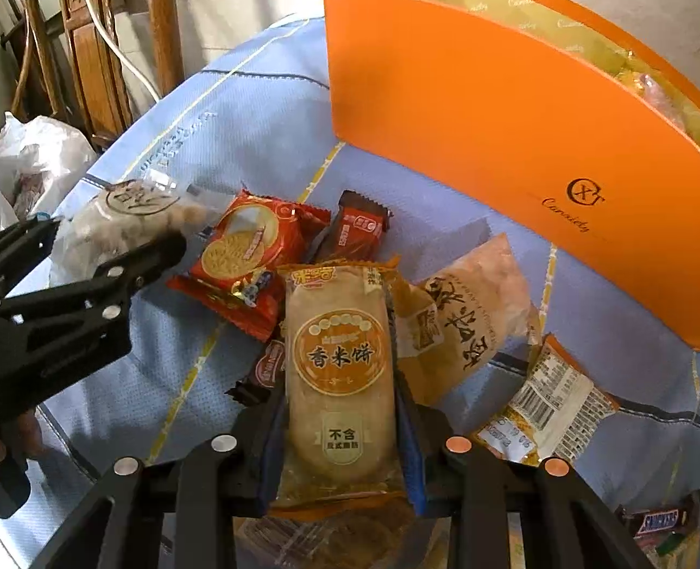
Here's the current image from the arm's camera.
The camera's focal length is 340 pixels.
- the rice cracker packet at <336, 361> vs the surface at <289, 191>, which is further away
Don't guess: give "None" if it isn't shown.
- That's the surface at <289, 191>.
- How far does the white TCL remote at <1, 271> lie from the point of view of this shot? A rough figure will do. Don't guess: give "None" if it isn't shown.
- None
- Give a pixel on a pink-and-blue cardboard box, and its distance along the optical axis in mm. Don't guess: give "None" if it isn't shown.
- None
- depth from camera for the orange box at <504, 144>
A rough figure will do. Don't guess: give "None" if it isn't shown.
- Approximately 148 millimeters.
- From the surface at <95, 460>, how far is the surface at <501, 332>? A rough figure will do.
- Around 225 millimeters.
